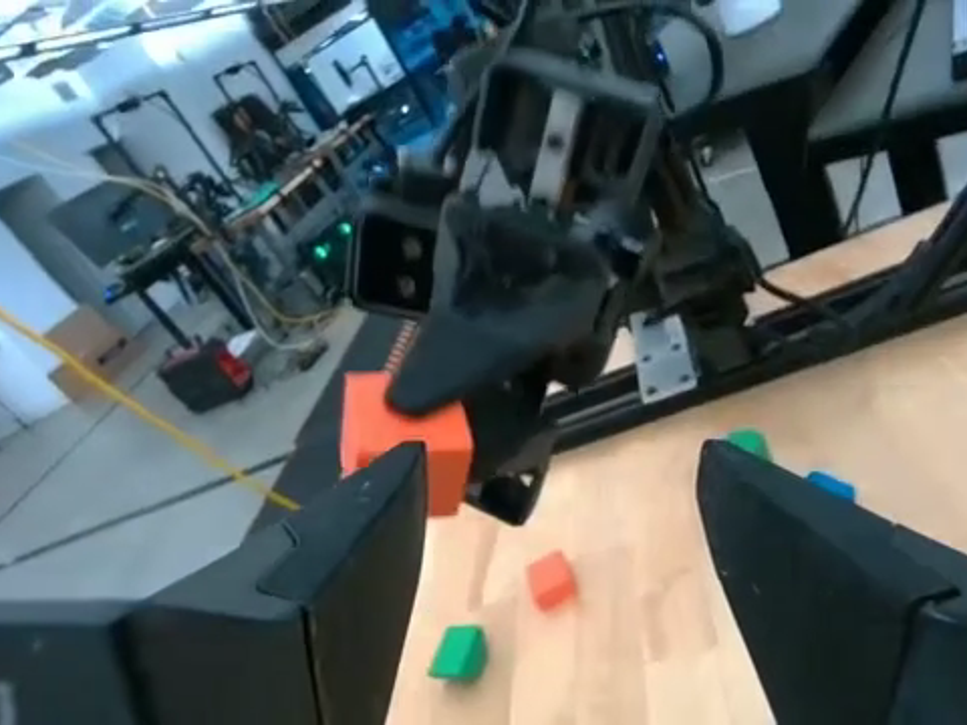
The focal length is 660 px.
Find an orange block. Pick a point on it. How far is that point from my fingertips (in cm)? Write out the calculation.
Where the fingertips would meet: pixel (563, 484), depth ~ 11.0 cm
Orange block: pixel (553, 587), depth ~ 47.3 cm
Ahead = object depth - fingertip depth = 47.3 - 11.0 = 36.3 cm
Right of the fingertips ~ 2.6 cm
Down from the fingertips ~ 13.9 cm
Total distance = sqrt(ahead**2 + right**2 + down**2) = sqrt(36.3**2 + 2.6**2 + 13.9**2) = 39.0 cm
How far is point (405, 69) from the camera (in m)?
5.472
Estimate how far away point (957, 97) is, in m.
0.652
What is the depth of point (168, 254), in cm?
433.0
